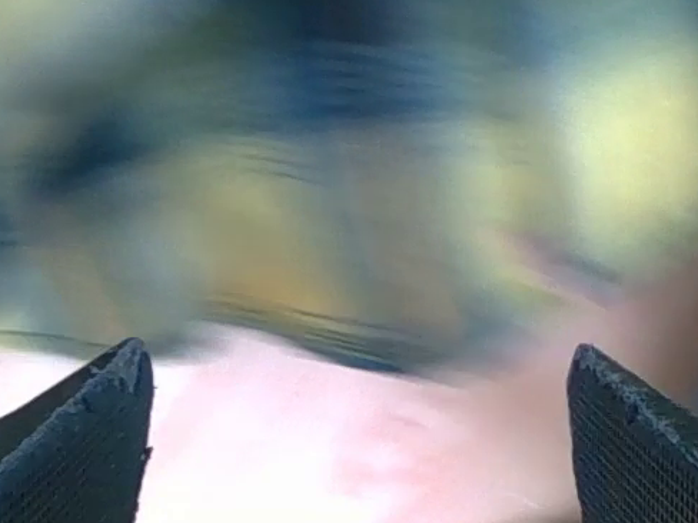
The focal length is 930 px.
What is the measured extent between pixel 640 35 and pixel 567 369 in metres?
0.099

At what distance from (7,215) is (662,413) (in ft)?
0.600

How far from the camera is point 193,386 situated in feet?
0.871

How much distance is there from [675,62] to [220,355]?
0.482ft

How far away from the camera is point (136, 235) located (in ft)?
0.808

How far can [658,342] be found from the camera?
0.276 m

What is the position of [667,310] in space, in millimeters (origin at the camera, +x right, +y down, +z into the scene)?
(94, 15, 272)

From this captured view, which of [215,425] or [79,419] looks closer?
[79,419]

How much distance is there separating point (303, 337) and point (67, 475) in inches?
6.25

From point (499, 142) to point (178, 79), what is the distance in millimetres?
85

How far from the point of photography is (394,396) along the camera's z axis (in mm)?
274

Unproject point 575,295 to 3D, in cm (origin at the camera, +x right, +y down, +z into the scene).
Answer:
(6.5, 1.0, 26.7)

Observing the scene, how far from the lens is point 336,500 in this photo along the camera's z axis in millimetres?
286

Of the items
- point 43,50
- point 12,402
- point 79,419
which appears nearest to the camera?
point 79,419

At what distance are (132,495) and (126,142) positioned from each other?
0.407 feet

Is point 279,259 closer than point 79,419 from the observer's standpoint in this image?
No

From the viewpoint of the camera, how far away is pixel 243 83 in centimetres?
23.4

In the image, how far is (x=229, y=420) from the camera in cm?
27.1

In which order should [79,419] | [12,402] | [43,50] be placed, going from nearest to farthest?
[79,419] < [43,50] < [12,402]

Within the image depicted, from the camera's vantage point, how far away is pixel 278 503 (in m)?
0.284

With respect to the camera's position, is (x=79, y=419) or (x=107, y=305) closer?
(x=79, y=419)

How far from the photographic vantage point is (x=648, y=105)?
24.7 centimetres

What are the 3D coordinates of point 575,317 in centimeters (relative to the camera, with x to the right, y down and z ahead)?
(6.6, 1.6, 27.0)
